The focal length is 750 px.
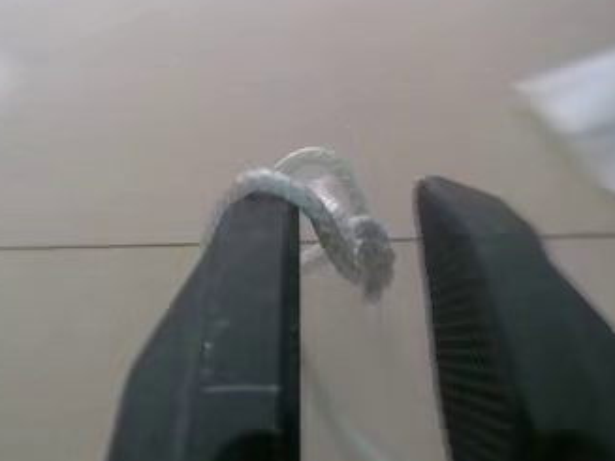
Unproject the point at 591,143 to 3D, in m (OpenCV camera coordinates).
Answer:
(0.076, -0.023, 0.199)

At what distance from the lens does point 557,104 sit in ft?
0.70

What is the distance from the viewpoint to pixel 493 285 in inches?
2.82

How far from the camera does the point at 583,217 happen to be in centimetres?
17.9

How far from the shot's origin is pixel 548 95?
21.7 cm

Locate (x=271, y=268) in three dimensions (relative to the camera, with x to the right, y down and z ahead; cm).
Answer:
(-0.4, 0.4, 7.4)

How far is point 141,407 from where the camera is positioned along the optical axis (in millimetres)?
63

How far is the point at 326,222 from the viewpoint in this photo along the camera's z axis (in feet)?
0.31

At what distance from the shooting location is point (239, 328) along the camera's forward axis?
0.220 ft

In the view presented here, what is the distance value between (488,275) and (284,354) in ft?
0.07

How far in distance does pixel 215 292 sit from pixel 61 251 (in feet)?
0.39

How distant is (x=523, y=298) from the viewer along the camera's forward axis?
0.232 ft

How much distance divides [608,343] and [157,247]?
12.6cm

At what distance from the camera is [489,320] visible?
0.07 metres

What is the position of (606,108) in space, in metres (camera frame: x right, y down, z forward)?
(0.084, -0.035, 0.210)
